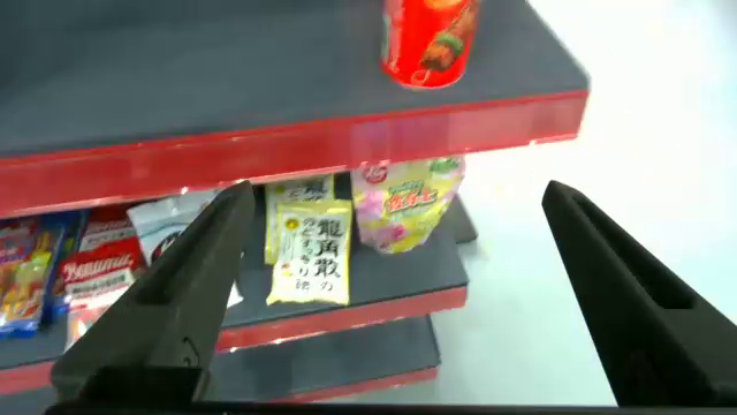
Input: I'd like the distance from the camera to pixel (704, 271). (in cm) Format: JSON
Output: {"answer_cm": 135.0}
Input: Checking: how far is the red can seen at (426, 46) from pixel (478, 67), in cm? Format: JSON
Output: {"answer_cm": 6.7}
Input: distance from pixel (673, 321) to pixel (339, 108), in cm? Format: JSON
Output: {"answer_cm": 23.4}
